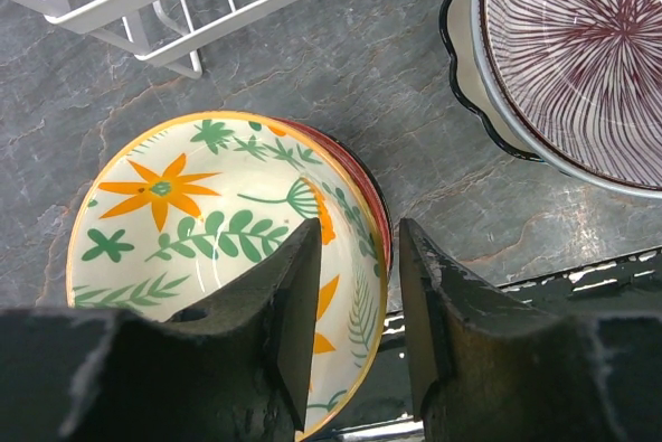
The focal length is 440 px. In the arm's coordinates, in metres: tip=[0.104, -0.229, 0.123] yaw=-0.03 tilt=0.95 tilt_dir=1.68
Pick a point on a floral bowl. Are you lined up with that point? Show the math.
Floral bowl: at (207, 193)
Where the gripper would land if lowered straight down: (357, 229)
Offset right in the image ≈ -0.068 m
Offset up in the image ≈ 0.013 m
Image right, in the arm's axes = (cos(yaw), sin(yaw)) = (cos(-0.03), sin(-0.03)) = (1.000, -0.030)
Image up, in the arm's axes = (-sin(yaw), cos(yaw)) = (0.030, 1.000)
Move = offset right · image right + offset up · image up = -0.068 · (1.000, -0.030) + 0.013 · (0.030, 1.000) = (-0.068, 0.015) m
Goal = tip + move = (0.104, -0.229) + (-0.068, 0.015) = (0.036, -0.214) m
Distance to move = √((-0.068)² + 0.015²) = 0.070 m
Lined up (within 0.02 m)? 0.070 ≥ 0.02, so no
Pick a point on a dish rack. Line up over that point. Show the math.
Dish rack: at (125, 5)
Where the gripper would land if lowered straight down: (357, 229)
Offset right in the image ≈ -0.099 m
Offset up in the image ≈ 0.090 m
Image right, in the arm's axes = (cos(yaw), sin(yaw)) = (cos(-0.03), sin(-0.03)) = (1.000, -0.030)
Image up, in the arm's axes = (-sin(yaw), cos(yaw)) = (0.030, 1.000)
Move = offset right · image right + offset up · image up = -0.099 · (1.000, -0.030) + 0.090 · (0.030, 1.000) = (-0.096, 0.093) m
Goal = tip + move = (0.104, -0.229) + (-0.096, 0.093) = (0.008, -0.136) m
Distance to move = √((-0.096)² + 0.093²) = 0.134 m
Lined up to begin with (within 0.02 m)? 0.134 ≥ 0.02, so no
